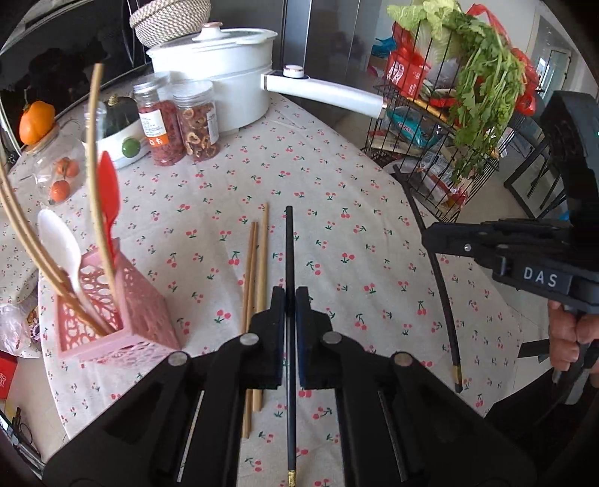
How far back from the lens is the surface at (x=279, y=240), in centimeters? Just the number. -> 26.5
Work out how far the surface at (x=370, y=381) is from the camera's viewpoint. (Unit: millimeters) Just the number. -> 57
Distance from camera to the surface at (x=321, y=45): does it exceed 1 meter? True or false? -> False.
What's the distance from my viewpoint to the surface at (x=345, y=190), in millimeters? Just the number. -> 320
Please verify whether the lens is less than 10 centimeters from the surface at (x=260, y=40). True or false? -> False.
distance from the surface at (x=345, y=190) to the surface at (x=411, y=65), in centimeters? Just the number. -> 29.5
